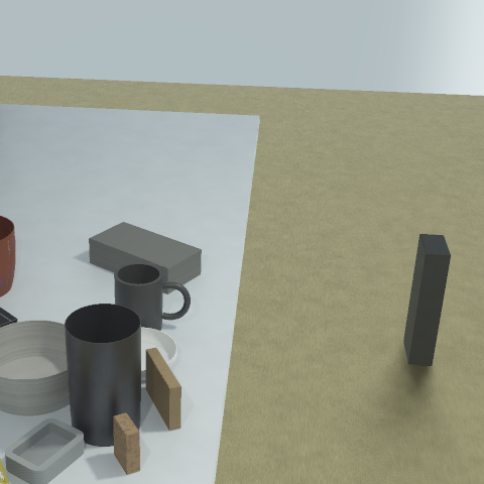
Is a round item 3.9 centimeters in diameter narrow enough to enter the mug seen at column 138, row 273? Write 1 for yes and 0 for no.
1
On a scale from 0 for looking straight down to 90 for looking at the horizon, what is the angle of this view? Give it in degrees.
around 64°
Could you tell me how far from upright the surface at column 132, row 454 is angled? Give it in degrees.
around 0°
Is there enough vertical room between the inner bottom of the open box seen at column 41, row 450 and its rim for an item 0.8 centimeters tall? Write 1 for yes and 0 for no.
1
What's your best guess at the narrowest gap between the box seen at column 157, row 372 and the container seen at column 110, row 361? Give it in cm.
around 2.6 centimeters
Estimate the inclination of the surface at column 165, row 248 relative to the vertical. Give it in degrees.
around 90°
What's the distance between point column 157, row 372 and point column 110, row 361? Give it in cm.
around 11.1 centimeters
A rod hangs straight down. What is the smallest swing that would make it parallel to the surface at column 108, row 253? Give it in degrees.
around 0°
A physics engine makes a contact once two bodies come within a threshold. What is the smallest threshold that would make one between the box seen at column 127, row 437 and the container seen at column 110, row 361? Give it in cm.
around 1.4 centimeters
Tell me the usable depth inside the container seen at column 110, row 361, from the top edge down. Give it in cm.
around 14.2 centimeters
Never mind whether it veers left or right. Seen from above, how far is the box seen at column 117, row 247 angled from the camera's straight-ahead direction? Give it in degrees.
around 57°
